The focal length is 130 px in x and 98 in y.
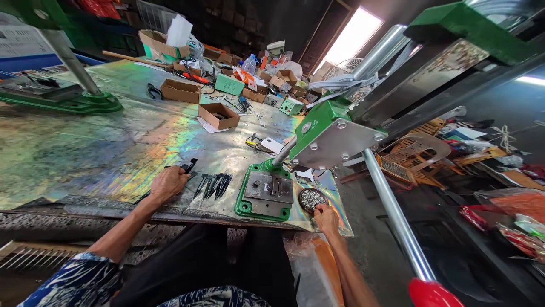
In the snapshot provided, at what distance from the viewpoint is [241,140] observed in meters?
0.593

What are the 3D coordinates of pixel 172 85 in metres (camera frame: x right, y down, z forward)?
(-0.457, -0.430, 0.635)

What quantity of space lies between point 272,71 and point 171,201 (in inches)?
54.72

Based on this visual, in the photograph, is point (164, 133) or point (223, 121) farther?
point (223, 121)

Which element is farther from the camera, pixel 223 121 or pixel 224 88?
pixel 224 88

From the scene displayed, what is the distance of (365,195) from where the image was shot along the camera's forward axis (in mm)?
1548

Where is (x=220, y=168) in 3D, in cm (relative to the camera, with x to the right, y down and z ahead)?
(-16.5, 6.5, 46.0)

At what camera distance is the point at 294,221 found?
0.413 metres

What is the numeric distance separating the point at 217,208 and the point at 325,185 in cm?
43.6

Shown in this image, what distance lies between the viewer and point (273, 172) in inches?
19.16

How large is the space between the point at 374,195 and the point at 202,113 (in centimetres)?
194.1

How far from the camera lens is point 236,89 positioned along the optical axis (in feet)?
2.786

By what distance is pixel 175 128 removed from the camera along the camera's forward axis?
518 millimetres

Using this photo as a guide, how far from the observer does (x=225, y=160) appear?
1.602 feet

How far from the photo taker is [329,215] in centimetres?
37.9

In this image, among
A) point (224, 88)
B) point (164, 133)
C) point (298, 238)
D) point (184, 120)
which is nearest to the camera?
point (164, 133)

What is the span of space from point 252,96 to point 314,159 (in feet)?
2.762

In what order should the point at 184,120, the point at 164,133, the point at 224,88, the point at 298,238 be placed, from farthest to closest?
1. the point at 224,88
2. the point at 298,238
3. the point at 184,120
4. the point at 164,133

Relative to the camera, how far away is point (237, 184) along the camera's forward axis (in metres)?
0.441

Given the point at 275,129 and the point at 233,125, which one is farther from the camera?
the point at 275,129

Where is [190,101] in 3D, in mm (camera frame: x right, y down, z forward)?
(-390, -349, 670)

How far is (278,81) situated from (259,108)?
494 millimetres

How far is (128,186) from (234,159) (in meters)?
0.289
